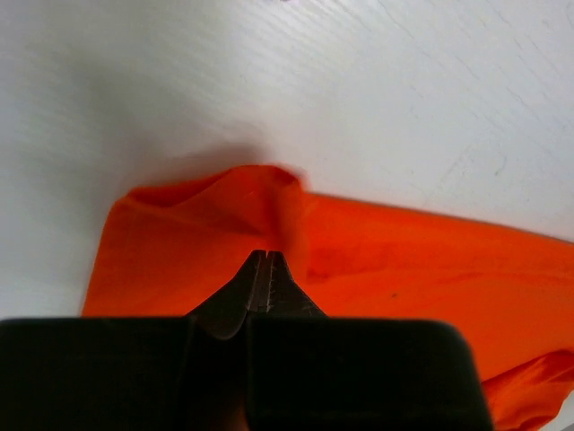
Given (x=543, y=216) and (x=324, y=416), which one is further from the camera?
(x=543, y=216)

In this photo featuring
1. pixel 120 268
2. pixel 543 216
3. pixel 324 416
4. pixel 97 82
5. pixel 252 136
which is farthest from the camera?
pixel 543 216

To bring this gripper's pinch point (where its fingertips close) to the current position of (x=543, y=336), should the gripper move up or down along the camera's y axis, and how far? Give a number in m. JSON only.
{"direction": "down", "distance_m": 0.101}

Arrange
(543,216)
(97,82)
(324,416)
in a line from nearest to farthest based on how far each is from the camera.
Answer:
(324,416) < (97,82) < (543,216)

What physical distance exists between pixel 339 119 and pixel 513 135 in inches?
4.04

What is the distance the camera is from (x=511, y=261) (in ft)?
0.82

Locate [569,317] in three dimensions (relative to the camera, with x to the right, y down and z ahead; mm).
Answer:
(281, 96, 338)

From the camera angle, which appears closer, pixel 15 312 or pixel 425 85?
pixel 425 85

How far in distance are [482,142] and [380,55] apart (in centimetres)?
8.2

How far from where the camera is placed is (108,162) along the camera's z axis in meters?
0.14

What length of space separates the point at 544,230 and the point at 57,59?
0.980 feet

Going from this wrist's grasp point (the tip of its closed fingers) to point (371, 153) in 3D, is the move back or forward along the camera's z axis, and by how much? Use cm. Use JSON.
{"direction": "forward", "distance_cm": 2.2}

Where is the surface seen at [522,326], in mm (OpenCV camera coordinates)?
(226, 100, 325)

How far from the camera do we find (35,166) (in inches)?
5.39

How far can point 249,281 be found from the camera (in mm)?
106

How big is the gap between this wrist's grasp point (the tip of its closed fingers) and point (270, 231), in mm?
31

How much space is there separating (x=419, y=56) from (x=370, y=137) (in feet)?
0.13

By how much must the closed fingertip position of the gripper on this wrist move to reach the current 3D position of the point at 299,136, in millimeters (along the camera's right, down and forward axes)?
(14, -53, 7)

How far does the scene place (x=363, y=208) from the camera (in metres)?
0.19

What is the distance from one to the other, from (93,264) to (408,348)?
0.572 feet

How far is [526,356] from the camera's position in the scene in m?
0.38

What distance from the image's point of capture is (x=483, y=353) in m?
0.35

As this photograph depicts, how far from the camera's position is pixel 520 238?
9.49 inches

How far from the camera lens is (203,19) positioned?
120 mm

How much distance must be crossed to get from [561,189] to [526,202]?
0.02 m

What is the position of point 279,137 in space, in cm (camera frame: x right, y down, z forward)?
(0.0, -3.5, 15.4)

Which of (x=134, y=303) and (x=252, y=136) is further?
(x=134, y=303)
